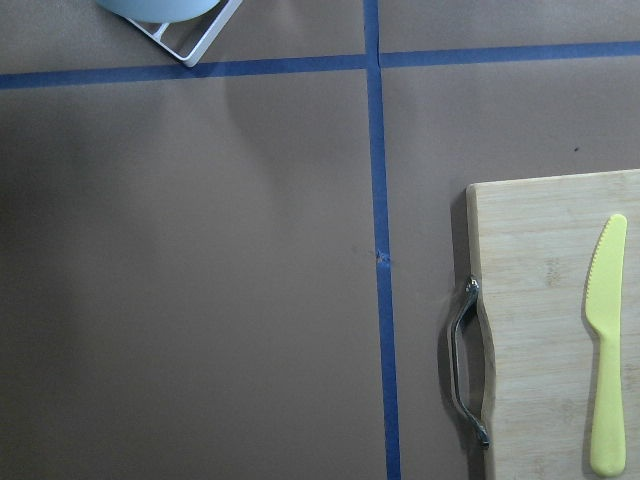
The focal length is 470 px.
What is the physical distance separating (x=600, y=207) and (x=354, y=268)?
0.167 metres

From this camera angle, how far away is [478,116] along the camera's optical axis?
1.040ft

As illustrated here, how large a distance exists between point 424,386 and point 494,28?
0.818ft

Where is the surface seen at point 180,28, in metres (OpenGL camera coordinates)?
(-0.093, 0.143, -0.309)

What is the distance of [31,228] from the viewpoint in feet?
1.027

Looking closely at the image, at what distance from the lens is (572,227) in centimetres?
30.6

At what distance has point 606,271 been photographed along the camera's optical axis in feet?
1.005

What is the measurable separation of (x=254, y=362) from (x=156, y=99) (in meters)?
0.190

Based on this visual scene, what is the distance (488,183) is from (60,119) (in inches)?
11.36

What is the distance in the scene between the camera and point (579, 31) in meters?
0.316

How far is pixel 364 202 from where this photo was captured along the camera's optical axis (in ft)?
1.042

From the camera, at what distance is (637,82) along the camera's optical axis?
31.8 centimetres

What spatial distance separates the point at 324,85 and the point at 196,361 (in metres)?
0.207

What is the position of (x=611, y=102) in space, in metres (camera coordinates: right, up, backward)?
(0.200, 0.096, -0.318)

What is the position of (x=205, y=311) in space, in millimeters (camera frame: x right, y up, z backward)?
(-78, -47, -317)

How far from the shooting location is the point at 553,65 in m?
0.317

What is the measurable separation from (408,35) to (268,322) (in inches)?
8.54

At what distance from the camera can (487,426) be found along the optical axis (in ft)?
1.032
